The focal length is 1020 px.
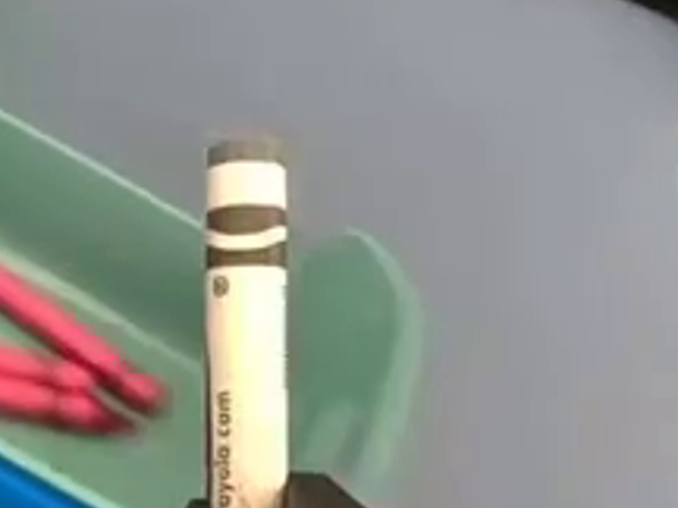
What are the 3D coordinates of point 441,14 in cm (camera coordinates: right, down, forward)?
(4.1, -10.3, 47.3)

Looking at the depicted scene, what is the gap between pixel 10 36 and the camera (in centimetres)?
32.8

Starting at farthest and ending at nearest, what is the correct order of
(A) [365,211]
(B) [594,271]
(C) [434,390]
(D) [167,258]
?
(B) [594,271]
(A) [365,211]
(C) [434,390]
(D) [167,258]

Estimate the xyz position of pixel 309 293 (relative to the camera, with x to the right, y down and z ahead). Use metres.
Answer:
(-0.008, 0.010, 0.250)

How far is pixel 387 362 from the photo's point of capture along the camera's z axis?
0.727 feet

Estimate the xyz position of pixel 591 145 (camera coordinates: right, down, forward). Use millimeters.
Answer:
(100, -43, 458)

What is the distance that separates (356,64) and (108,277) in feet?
0.613

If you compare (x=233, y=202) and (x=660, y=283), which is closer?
(x=233, y=202)

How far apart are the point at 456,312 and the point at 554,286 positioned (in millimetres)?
51

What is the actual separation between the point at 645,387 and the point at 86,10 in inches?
9.06

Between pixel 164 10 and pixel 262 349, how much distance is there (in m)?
0.298

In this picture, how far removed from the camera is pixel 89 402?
23.4 cm

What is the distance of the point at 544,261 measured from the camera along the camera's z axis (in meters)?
0.387

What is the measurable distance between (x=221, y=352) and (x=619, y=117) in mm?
409

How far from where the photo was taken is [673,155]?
48.9 cm

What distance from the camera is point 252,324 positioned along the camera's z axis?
0.104 m

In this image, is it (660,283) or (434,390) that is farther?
(660,283)

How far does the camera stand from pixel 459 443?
0.998 feet

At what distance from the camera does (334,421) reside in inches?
8.84

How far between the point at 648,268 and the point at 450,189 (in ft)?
0.282

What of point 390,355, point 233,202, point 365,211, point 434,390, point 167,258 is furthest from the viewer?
point 365,211

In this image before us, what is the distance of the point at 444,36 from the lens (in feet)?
1.514

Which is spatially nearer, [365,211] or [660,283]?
[365,211]
